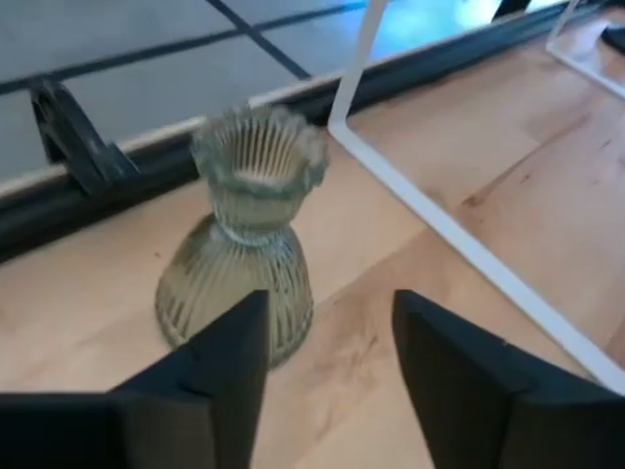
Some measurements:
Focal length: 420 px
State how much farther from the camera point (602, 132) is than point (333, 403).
187 mm.
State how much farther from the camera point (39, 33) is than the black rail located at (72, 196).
1482 mm.
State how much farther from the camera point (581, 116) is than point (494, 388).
315 mm.
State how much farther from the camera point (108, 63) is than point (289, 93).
1365 mm.
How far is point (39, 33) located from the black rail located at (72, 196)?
1964 mm.
